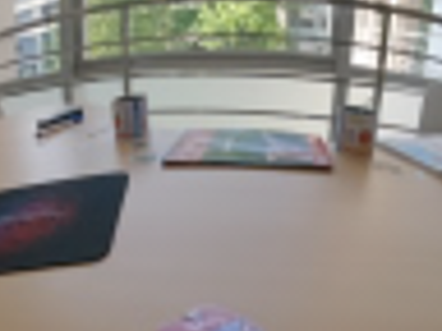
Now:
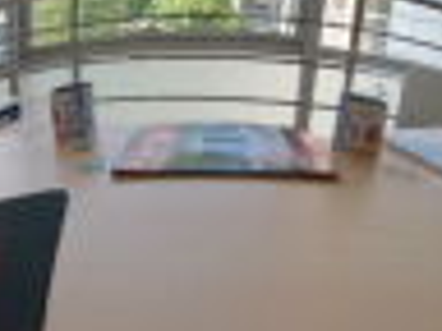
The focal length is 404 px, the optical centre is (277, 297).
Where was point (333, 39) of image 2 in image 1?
[363, 58]
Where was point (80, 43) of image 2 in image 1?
[131, 58]
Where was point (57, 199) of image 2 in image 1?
[120, 179]
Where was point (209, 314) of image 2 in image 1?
[221, 243]
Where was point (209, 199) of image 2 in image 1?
[232, 181]
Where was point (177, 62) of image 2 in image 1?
[220, 78]
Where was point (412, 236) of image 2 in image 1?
[380, 208]
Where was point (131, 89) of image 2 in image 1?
[178, 102]
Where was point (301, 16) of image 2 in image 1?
[333, 36]
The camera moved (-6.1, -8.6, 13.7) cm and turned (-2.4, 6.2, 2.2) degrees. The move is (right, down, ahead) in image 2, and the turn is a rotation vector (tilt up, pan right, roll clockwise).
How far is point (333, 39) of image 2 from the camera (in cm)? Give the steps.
Match in image 1: (363, 58)
Lens distortion: too large to triangulate
Depth ≈ 154.9 cm
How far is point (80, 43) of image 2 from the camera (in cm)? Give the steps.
Match in image 1: (131, 58)
Lens distortion: too large to triangulate
Depth ≈ 147.4 cm
